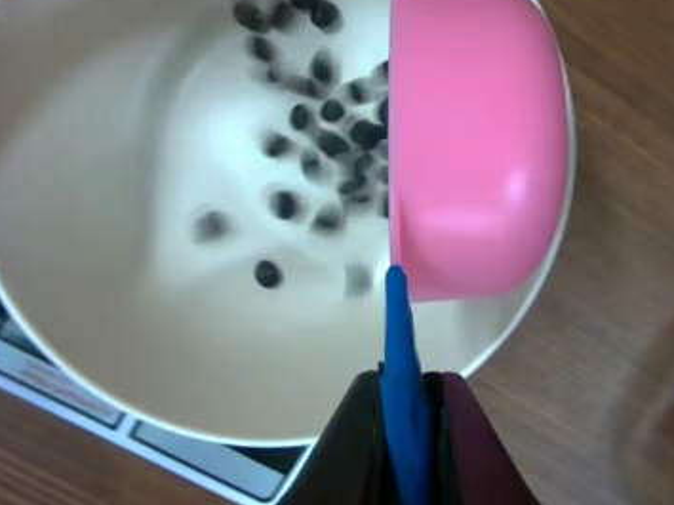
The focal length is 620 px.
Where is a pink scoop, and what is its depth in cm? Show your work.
Position in the image: (476, 63)
Edge pixels: (391, 136), (568, 136)
Span in pixels = 568 - 391 = 177 px
Real span: about 3.2 cm
Distance = focal length * real span / span in pixels = 620 * 3.2 / 177 = 11.2 cm
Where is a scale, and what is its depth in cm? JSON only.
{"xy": [248, 473], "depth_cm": 26.5}
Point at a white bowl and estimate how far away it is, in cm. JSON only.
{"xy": [117, 111], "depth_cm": 21.3}
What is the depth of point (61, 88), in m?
0.191
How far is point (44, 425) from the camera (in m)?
0.272
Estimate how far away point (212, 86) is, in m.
0.227
